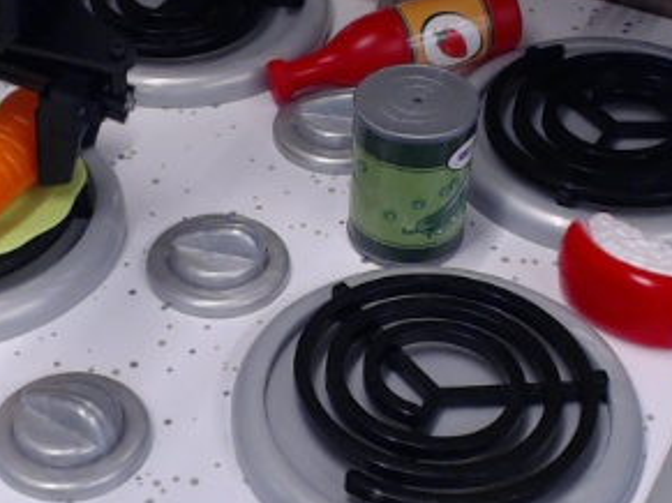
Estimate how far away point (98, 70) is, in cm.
47.9
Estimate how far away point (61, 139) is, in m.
0.488
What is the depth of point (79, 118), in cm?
47.8
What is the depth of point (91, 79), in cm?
47.5
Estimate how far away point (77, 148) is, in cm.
49.2
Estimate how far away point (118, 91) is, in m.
0.475
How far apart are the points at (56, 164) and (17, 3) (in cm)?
6.9
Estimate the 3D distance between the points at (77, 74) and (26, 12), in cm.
2.6
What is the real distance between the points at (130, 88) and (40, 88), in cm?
3.2
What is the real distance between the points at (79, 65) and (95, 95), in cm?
1.1
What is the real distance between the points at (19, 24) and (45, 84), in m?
0.029
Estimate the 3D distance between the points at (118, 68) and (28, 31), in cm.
3.3
